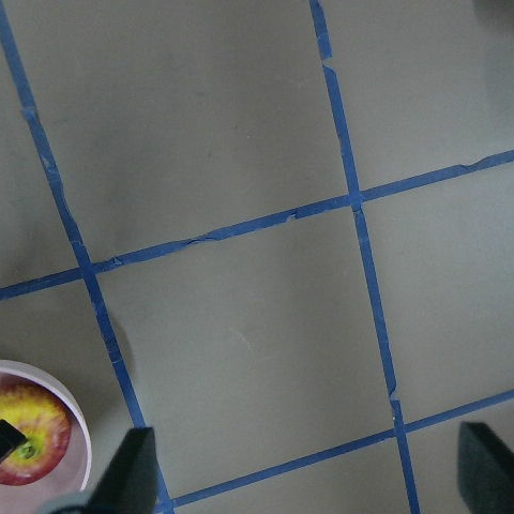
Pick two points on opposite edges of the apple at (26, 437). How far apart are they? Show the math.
Actual span: about 8.1 cm
Opposite edges: (8, 386), (41, 477)
Span in the image = sqrt((41 - 8)^2 + (477 - 386)^2) = 97 px
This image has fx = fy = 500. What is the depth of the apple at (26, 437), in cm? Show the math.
Distance = focal length * actual span / span in the image = 500 * 8.1 / 97 = 41.8 cm
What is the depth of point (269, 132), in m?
0.409
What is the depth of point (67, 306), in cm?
41.3
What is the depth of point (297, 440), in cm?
47.2
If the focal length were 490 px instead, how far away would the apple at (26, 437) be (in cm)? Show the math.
Distance = focal length * actual span / span in the image = 490 * 8.1 / 97 = 40.9 cm
